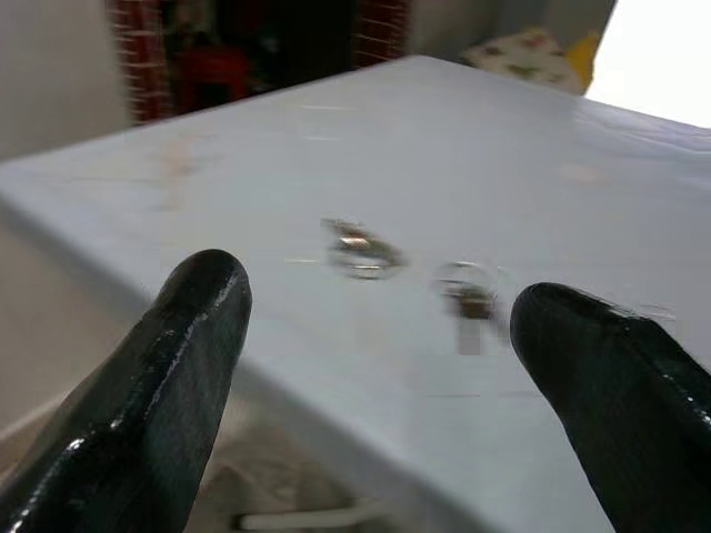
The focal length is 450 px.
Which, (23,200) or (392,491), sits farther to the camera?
(23,200)

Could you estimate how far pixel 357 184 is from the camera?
0.409 m

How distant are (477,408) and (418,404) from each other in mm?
29

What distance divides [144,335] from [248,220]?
28.7 centimetres

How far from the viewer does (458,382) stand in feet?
0.773

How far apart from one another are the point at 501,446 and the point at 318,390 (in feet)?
0.292

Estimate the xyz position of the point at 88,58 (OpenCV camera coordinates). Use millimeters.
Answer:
(-475, -357, 773)

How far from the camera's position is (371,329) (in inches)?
10.30

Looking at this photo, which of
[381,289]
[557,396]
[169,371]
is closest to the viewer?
[169,371]

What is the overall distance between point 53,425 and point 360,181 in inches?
14.77

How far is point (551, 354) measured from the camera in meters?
0.093

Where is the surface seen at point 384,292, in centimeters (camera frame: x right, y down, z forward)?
(1.3, 1.7, 28.9)

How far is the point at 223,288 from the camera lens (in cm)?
8.6

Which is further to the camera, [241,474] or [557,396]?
[241,474]

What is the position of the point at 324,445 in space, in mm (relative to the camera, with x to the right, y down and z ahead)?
(-20, 90, 227)

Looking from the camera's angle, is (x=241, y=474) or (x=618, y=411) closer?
(x=618, y=411)

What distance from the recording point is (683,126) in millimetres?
830

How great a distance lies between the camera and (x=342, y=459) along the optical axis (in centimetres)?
22.4

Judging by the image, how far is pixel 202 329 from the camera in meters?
0.073

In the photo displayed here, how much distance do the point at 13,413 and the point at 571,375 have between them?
108.0 centimetres

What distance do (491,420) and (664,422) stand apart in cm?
16.5

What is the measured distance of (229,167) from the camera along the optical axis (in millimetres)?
418

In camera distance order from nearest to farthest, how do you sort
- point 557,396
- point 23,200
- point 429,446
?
1. point 557,396
2. point 429,446
3. point 23,200
